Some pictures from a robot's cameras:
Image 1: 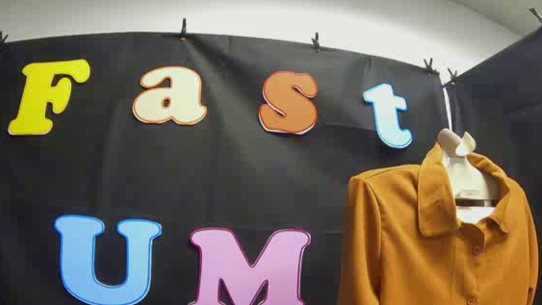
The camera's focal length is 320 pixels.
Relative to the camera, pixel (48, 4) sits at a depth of 109.2 cm.
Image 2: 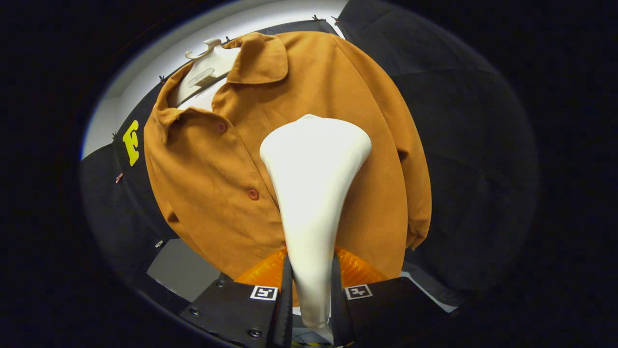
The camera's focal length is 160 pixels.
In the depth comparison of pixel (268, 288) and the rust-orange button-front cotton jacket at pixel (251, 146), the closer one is pixel (268, 288).
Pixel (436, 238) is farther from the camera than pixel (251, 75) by 44.2 cm.
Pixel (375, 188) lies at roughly 16.6 cm from the camera.
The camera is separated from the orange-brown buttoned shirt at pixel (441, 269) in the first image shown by 39.4 cm.
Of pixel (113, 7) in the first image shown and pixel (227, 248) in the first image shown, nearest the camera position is pixel (227, 248) in the first image shown.
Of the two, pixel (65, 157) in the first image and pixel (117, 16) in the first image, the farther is pixel (117, 16) in the first image.
